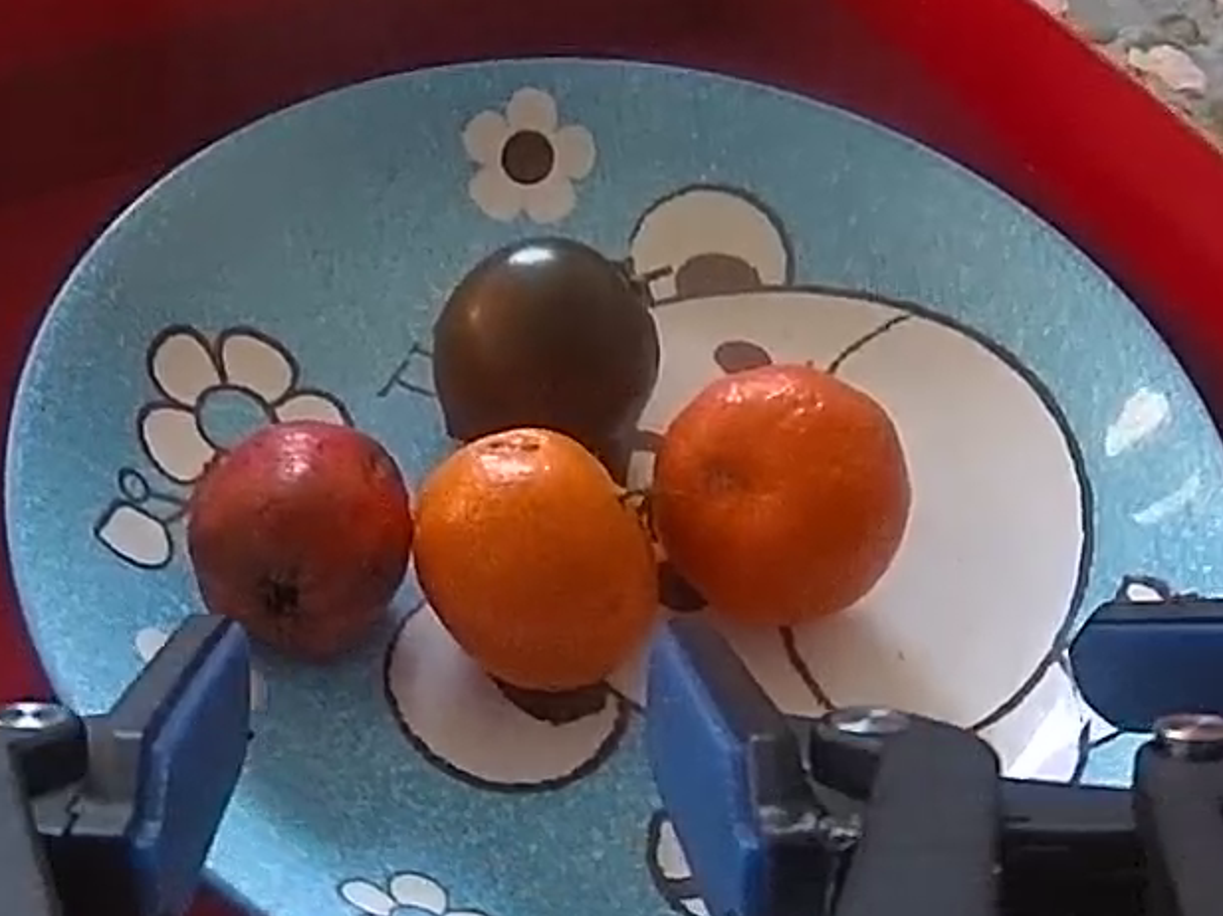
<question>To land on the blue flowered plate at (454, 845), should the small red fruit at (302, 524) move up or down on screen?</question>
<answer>Down</answer>
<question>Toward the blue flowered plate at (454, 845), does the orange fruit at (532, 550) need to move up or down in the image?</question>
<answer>Down</answer>
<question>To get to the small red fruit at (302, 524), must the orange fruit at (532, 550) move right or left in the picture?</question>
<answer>Left</answer>
